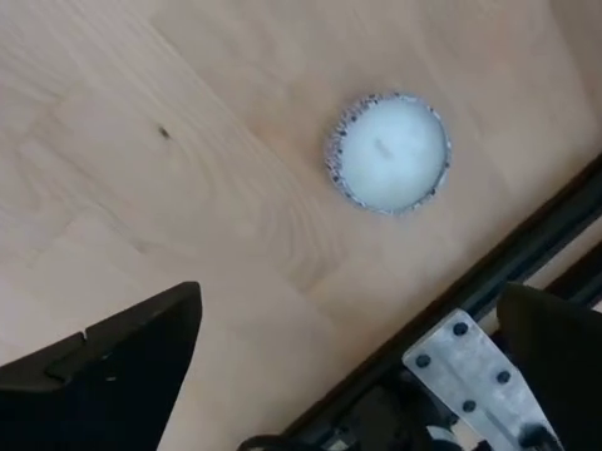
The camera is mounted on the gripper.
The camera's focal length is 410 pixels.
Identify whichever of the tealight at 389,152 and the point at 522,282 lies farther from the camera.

The point at 522,282, by depth.

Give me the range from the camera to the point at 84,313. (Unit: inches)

The camera is 9.3 inches from the point at 84,313.

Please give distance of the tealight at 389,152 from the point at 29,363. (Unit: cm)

It comes to 17.4 centimetres.

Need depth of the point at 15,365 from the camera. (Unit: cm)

Its depth is about 6.4 centimetres.

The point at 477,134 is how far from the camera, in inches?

Looks like 9.6 inches.

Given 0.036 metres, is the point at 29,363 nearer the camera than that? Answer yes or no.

No.

